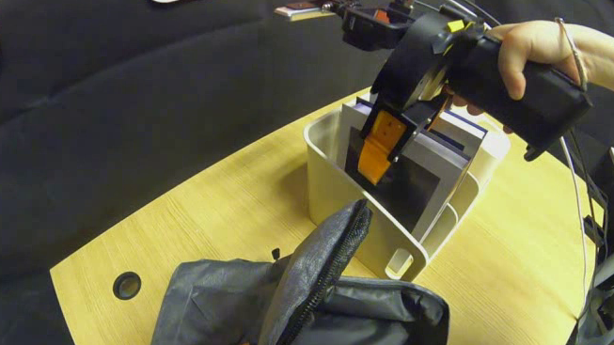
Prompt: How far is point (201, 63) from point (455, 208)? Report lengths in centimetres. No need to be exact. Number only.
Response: 50

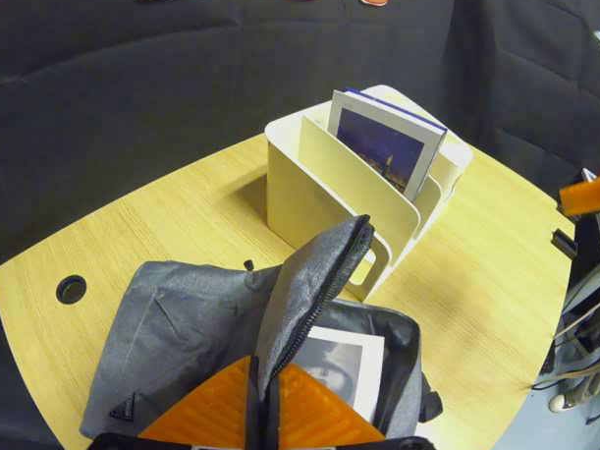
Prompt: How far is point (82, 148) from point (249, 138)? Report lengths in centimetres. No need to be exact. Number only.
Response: 41

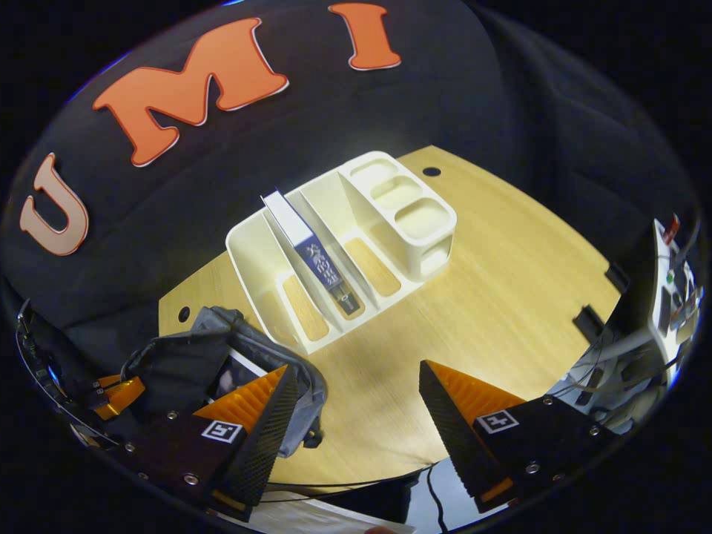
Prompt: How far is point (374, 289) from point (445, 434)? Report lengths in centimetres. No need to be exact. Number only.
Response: 38

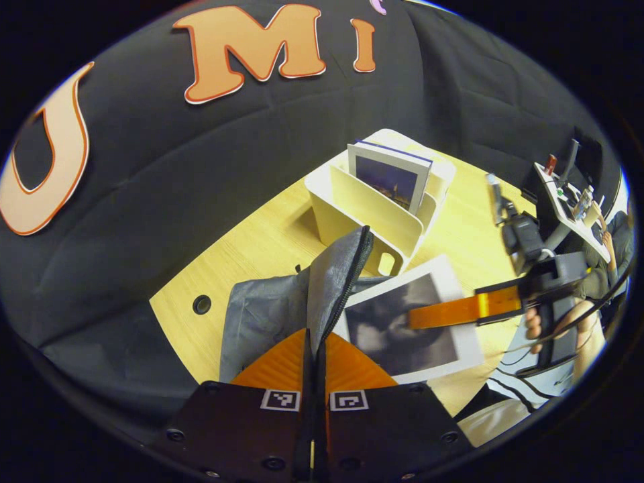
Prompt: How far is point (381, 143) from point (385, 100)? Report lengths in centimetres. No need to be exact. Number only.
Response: 47

